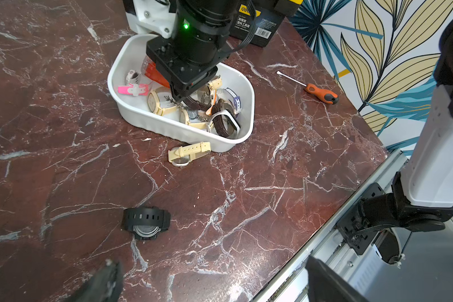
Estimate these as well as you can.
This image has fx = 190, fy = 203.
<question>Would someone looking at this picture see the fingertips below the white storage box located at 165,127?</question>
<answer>yes</answer>
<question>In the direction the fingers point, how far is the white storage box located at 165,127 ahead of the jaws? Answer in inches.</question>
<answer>9.5in</answer>
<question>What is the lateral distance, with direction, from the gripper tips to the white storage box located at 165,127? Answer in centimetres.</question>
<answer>left: 8.0cm</answer>
